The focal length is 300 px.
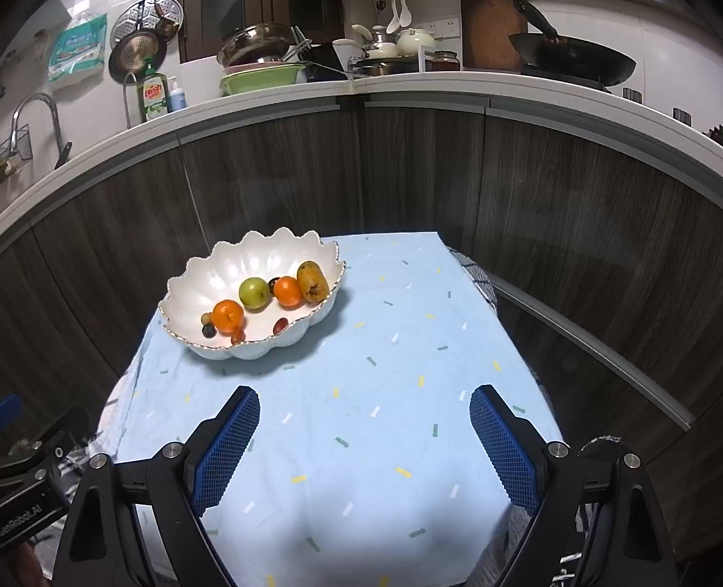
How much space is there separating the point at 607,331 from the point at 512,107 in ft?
1.32

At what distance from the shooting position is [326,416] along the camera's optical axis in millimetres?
294

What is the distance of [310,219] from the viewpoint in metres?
0.76

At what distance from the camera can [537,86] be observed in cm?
29.1

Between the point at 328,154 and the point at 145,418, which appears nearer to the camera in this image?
the point at 145,418

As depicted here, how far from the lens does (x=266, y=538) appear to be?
0.604 feet

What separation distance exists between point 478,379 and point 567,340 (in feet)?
0.93

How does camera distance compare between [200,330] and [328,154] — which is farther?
[328,154]

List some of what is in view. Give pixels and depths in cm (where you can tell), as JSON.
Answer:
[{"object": "wok", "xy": [571, 61]}, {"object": "light blue cloth", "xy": [384, 384], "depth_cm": 32.4}, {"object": "white scalloped bowl", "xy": [202, 288], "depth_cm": 45.2}]

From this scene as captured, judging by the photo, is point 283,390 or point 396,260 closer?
point 283,390

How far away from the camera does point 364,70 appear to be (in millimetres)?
998

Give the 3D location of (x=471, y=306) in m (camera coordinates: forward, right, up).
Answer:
(0.412, 0.161, -0.018)

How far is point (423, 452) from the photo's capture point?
25.2 centimetres

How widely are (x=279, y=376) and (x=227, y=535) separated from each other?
20.0cm

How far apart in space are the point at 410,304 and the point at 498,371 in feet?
0.54

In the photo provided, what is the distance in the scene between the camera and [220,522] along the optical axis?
0.19 m

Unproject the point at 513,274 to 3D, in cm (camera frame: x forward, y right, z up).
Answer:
(51.0, 28.9, 3.8)

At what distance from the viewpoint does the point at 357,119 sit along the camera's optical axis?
68.4 centimetres
